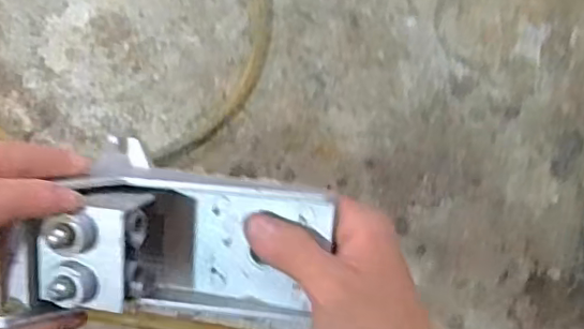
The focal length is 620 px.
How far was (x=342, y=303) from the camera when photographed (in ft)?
0.916

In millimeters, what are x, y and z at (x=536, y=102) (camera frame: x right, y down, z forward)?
(193, -47, 523)

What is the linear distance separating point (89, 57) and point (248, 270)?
25.6cm

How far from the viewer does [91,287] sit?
277 millimetres

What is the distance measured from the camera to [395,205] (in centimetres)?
50.6

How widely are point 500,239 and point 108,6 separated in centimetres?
36.1

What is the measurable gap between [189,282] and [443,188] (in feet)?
0.846

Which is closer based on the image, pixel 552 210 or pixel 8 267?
pixel 8 267

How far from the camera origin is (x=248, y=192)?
312 millimetres

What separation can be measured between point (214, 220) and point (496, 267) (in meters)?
0.287

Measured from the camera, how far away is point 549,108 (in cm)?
52.5

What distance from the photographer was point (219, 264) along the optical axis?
32.2cm

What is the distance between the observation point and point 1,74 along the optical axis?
1.572ft

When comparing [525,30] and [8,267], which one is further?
[525,30]

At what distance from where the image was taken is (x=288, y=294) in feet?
1.029

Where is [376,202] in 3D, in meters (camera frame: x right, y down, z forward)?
(0.066, 0.031, 0.503)

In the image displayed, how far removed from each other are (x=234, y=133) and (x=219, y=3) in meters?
0.101

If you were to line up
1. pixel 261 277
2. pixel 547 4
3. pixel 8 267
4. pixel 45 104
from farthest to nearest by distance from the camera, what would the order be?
pixel 547 4, pixel 45 104, pixel 261 277, pixel 8 267

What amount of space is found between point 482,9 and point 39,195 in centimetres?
39.4

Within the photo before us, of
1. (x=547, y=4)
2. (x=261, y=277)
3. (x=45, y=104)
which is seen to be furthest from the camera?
(x=547, y=4)

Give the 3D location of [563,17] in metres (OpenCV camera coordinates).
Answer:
(0.213, -0.114, 0.530)

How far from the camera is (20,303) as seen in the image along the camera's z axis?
277 millimetres
